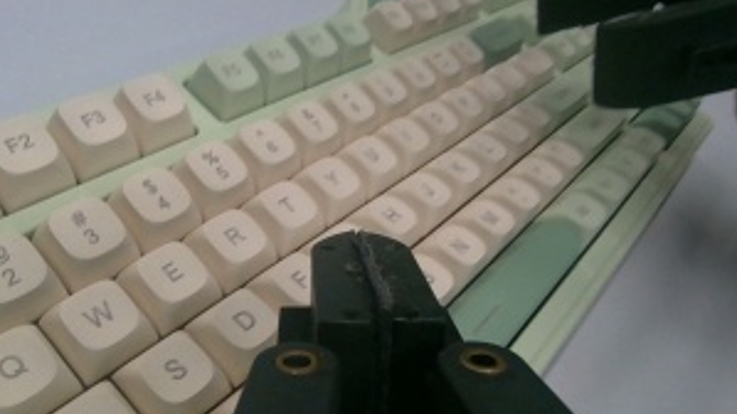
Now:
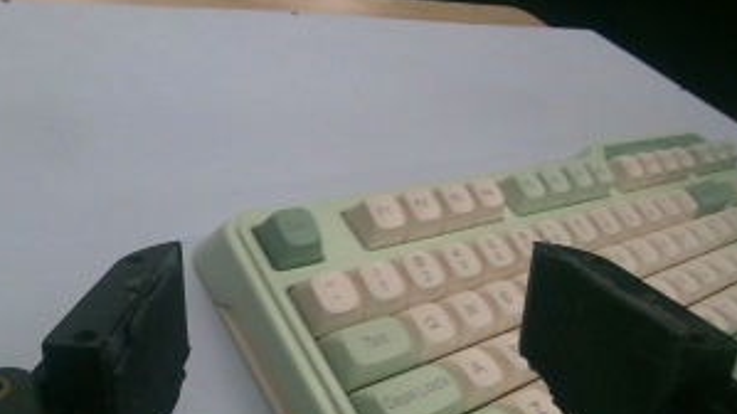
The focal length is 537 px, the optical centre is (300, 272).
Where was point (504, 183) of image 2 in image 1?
[194, 76]
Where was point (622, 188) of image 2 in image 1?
[387, 48]
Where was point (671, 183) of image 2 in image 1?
[455, 29]
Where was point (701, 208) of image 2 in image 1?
[488, 57]
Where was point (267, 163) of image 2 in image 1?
out of view
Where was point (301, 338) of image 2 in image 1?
out of view
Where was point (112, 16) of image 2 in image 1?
out of view
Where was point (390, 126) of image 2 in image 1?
[81, 12]
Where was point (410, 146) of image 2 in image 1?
[110, 37]
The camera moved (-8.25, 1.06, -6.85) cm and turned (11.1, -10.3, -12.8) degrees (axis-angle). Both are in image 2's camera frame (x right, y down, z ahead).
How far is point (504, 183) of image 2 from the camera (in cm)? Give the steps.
Same point in image 1: (194, 76)
Lens distortion: small
Without the rotation = (194, 76) rotated by (-11.1, 10.3, 12.8) degrees = (326, 182)
Shift in x = 326 - 504 = -178 px
Pixels from centre = 326 - 300 = 26 px
Depth = (focal length × move right - pixels from centre × move ahead) / shift = (537 × (-8.25) - 26 × (-6.85)) / (-178) = (-4430.25 - (-178.1)) / (-178) = -4252.15 / (-178) = 23.9 cm
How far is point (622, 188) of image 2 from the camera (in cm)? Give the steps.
Same point in image 1: (387, 48)
Lens distortion: small
Without the rotation = (387, 48) rotated by (-11.1, 10.3, 12.8) degrees = (519, 188)
Shift in x = 519 - 622 = -103 px
Pixels from centre = 519 - 300 = 219 px
Depth = (focal length × move right - pixels from centre × move ahead) / shift = (537 × (-8.25) - 219 × (-6.85)) / (-103) = (-4430.25 - (-1500.15)) / (-103) = -2930.1 / (-103) = 28.4 cm
